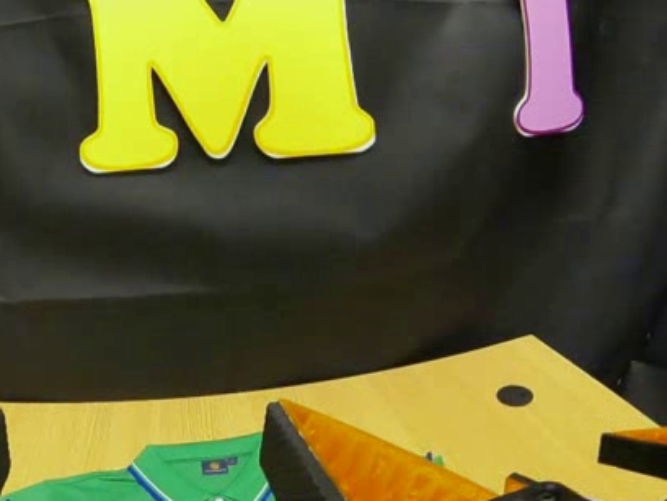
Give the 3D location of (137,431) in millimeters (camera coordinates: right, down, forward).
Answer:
(-213, 250, 556)

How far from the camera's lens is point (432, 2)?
590mm

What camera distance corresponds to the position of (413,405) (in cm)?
64.9

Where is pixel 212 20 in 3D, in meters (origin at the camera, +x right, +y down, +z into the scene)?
(-0.118, -0.287, 0.513)

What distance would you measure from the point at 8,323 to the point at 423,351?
22.06 inches

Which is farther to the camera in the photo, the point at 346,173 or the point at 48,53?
the point at 346,173

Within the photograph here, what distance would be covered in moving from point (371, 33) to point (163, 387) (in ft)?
1.85

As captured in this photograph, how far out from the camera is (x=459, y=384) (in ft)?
2.28

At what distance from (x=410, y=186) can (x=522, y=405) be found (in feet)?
1.16

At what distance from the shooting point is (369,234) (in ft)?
2.10

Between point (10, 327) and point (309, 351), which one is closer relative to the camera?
point (10, 327)

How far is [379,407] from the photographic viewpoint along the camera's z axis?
0.64m

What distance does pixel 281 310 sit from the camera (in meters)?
0.65

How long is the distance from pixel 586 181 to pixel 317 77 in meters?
0.43

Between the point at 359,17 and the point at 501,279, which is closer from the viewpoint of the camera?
the point at 359,17

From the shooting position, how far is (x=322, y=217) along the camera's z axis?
2.018 feet

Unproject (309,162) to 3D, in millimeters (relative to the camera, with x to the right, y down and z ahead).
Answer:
(-26, -114, 594)

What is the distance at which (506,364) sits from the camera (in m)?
0.74

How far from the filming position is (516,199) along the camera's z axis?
67.8cm

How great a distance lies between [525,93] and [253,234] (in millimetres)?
410

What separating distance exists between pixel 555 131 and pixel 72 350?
0.70 m
